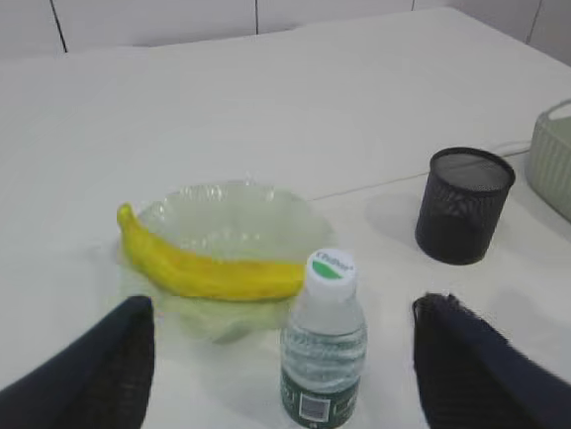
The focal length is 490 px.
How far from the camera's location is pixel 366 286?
1.682 feet

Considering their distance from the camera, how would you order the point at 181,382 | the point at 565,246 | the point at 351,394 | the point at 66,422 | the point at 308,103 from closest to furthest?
the point at 66,422, the point at 351,394, the point at 181,382, the point at 565,246, the point at 308,103

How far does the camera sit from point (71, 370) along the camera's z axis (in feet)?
0.28

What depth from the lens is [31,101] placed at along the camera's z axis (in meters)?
0.81

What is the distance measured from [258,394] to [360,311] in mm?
150

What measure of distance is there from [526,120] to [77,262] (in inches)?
27.17

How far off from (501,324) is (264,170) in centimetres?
34.4

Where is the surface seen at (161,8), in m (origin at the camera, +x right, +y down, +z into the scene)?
(-0.248, -0.413, 0.967)

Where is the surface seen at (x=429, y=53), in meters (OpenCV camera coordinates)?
(0.291, -0.323, 0.982)

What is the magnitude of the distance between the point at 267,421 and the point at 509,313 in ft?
0.85

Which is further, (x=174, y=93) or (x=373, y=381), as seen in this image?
(x=174, y=93)

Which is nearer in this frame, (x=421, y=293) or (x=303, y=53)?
(x=421, y=293)

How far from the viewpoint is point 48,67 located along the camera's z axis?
2.976ft

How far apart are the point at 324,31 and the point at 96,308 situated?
0.82 metres

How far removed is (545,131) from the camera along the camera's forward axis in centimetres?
58.7

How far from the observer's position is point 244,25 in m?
1.05

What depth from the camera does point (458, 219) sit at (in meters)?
0.50

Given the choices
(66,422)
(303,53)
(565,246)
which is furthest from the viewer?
(303,53)

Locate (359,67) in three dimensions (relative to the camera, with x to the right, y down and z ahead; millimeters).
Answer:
(142, -280, 928)

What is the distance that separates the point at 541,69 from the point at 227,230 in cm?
72.7

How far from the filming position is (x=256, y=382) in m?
0.43

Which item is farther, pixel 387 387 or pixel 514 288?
pixel 514 288

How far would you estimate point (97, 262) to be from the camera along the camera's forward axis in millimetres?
533
